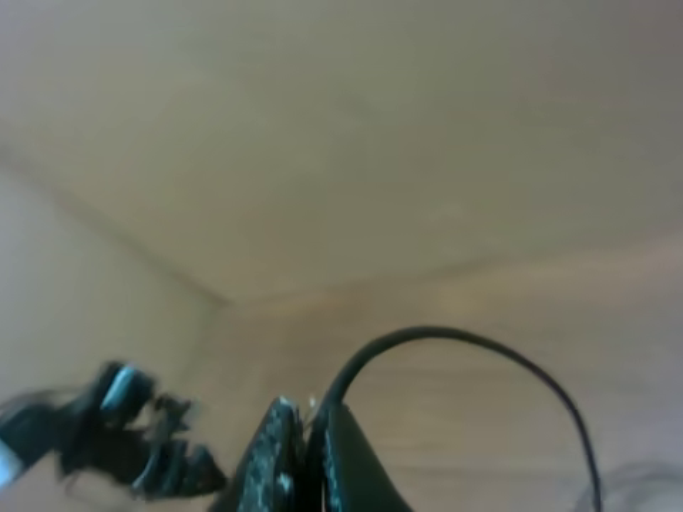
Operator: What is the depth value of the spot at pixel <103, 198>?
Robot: About 97.8 centimetres from the camera.
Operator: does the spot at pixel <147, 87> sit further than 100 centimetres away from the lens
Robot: no
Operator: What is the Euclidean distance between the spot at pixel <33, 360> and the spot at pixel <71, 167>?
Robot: Around 44.5 centimetres.
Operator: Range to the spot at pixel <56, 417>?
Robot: About 50.1 centimetres from the camera.
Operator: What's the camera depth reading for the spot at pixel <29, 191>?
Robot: I'd say 101.0 centimetres.
